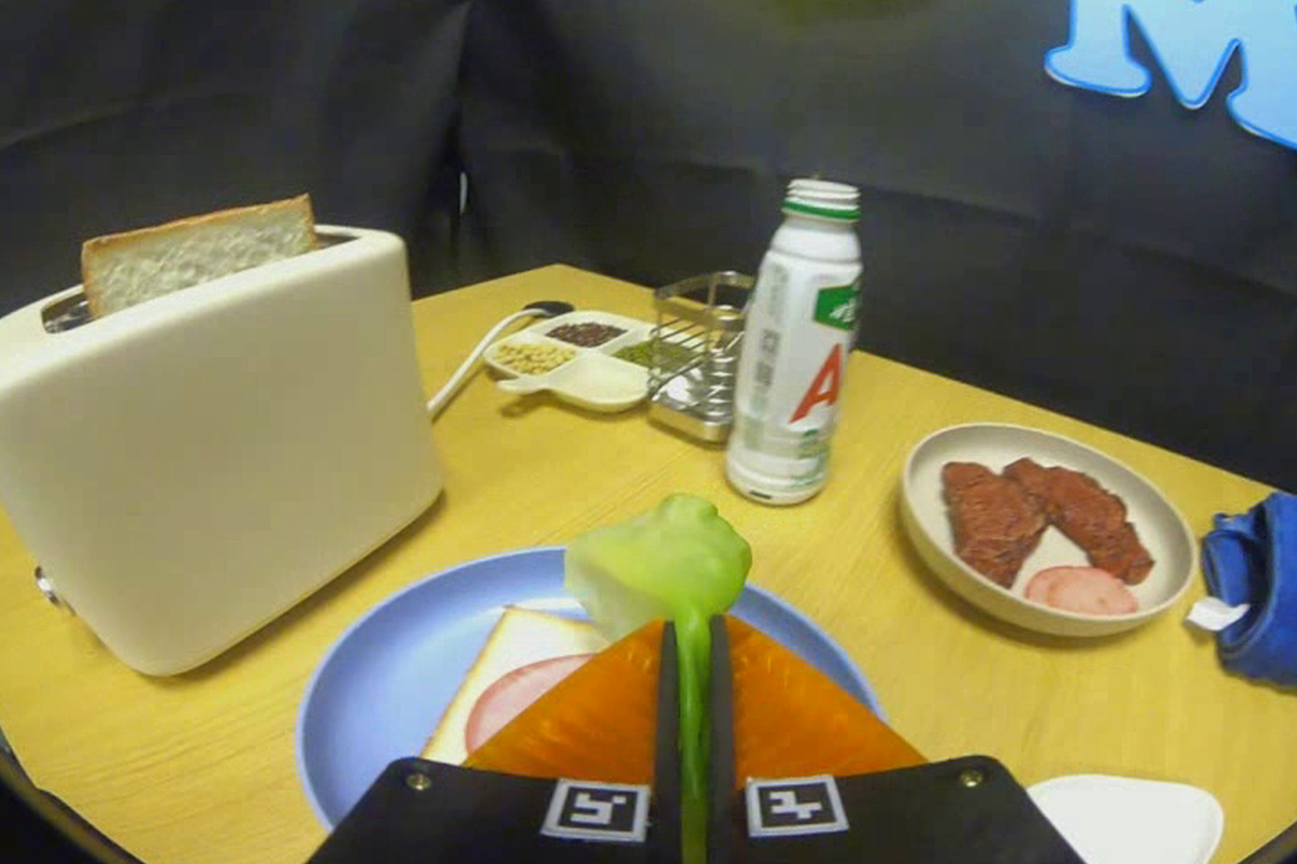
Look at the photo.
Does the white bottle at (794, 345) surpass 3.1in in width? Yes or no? No
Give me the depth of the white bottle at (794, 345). 11.8in
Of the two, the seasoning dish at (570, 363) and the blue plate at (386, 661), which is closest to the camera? The blue plate
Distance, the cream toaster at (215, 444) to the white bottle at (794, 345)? 10.7in
